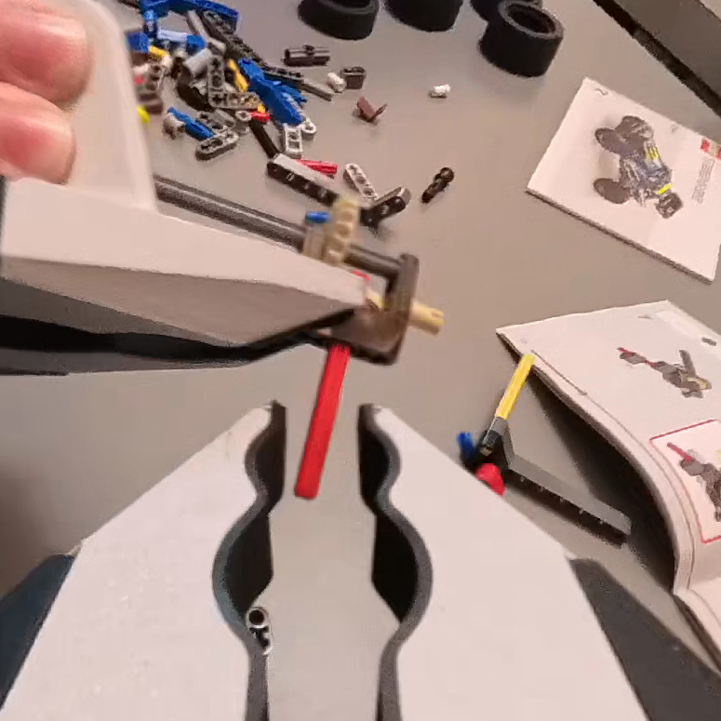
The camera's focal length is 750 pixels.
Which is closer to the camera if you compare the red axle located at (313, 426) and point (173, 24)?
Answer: red axle located at (313, 426)
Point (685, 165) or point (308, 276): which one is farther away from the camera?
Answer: point (685, 165)
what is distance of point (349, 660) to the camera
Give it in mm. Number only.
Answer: 212
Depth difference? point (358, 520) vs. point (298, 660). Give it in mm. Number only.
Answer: 39
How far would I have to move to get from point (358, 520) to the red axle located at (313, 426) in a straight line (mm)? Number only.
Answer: 107
